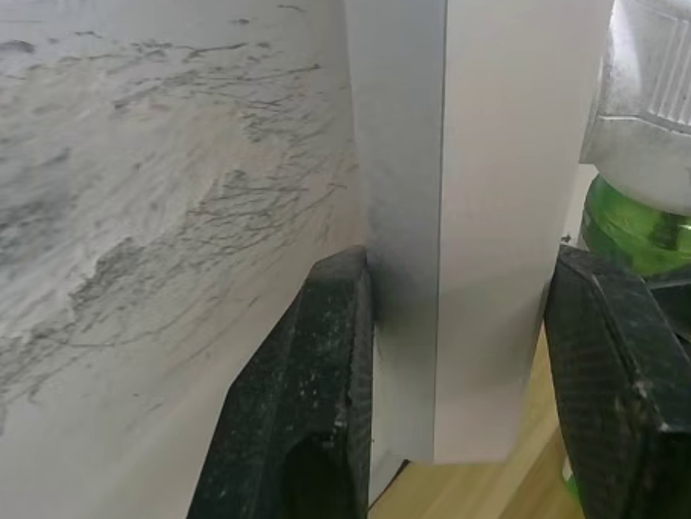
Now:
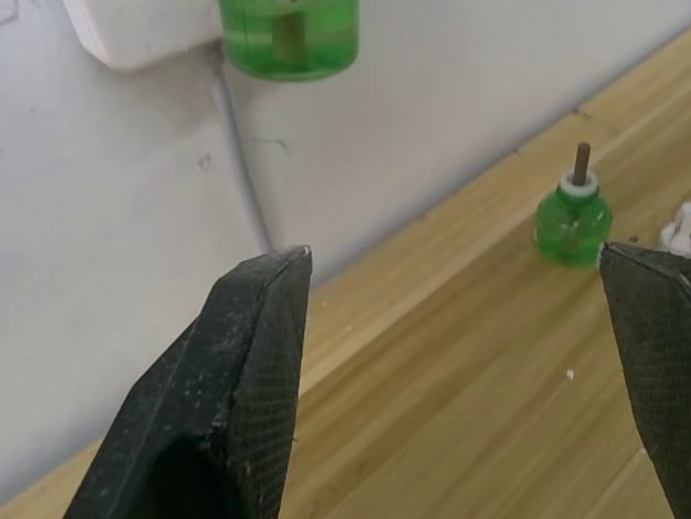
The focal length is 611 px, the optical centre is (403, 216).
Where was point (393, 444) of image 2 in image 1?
out of view
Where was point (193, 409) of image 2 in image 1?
on the gripper
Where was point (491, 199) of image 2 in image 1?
hidden
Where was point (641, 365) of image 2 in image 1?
on the gripper
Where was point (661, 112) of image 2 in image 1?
hidden
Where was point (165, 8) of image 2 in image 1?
hidden
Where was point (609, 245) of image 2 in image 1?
on the gripper
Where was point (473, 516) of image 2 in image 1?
out of view
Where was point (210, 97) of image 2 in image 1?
hidden
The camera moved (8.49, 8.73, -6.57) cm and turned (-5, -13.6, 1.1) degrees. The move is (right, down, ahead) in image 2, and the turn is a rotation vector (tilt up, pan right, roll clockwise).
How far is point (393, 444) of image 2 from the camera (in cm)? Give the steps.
Match in image 1: out of view, so can't triangulate
Depth ≈ 29.4 cm
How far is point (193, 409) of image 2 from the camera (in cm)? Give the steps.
Match in image 1: it moves with the camera, so can't triangulate
Depth ≈ 6.0 cm
